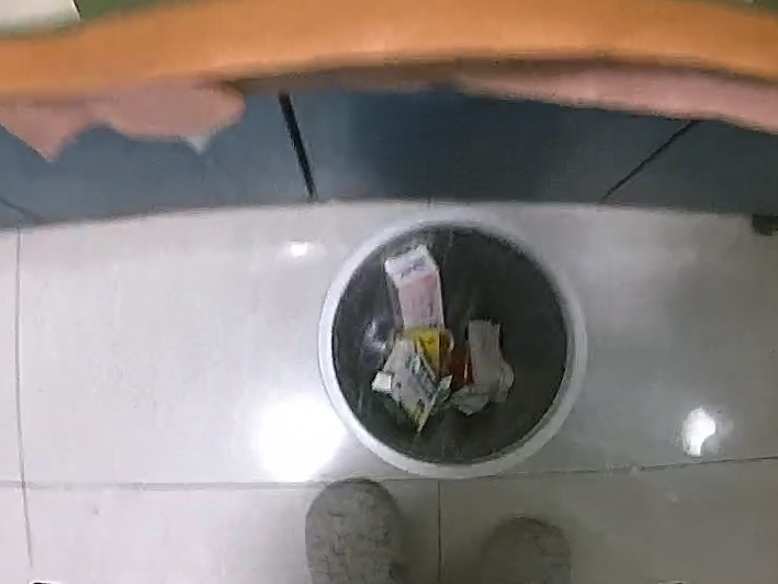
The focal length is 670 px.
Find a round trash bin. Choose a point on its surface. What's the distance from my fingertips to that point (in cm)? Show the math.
Where the fingertips would meet: at (354, 568), depth ≈ 13.1 cm
Round trash bin: at (492, 279), depth ≈ 70.0 cm
Forward = object depth − fingertip depth = 70.0 − 13.1 = 56.9 cm
Right of the fingertips ≈ 14.6 cm
Down from the fingertips ≈ -15.7 cm
Total distance = √(forward² + right² + down²) = √(56.9² + 14.6² + (-15.7)²) = 60.8 cm
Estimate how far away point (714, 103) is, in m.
0.327
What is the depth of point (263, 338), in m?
0.878
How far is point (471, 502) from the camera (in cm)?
88.1
